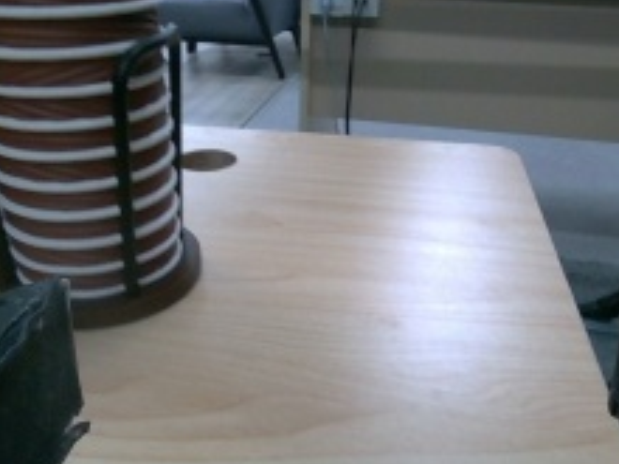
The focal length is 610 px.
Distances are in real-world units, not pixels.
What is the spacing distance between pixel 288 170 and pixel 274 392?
253 mm

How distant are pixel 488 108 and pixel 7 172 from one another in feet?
5.023

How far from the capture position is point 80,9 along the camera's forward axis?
23.6cm

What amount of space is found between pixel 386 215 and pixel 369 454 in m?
0.210

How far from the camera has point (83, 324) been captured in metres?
0.285

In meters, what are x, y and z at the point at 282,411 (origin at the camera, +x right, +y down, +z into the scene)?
(-0.011, 0.072, 0.242)

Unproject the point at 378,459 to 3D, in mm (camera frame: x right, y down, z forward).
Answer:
(25, 84, 221)

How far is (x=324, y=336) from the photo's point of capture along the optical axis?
289 millimetres

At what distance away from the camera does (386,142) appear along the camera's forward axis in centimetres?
54.1

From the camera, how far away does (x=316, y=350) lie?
0.278 m

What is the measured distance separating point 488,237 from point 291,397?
0.191 metres

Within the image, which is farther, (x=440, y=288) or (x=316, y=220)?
(x=316, y=220)

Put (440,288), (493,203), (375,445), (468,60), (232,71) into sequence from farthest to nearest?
(232,71) > (468,60) > (493,203) > (440,288) > (375,445)

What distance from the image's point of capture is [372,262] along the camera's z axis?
352 mm

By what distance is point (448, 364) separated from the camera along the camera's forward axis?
271 millimetres

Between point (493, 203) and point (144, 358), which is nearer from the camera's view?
point (144, 358)

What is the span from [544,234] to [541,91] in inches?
52.77

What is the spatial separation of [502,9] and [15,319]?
5.375 ft

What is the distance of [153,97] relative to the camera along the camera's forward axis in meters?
0.274

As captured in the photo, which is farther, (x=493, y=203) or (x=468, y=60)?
(x=468, y=60)

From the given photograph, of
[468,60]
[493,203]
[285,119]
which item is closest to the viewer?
[493,203]

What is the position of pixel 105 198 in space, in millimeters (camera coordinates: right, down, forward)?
(-91, -15, 271)

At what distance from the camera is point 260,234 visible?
1.246 ft
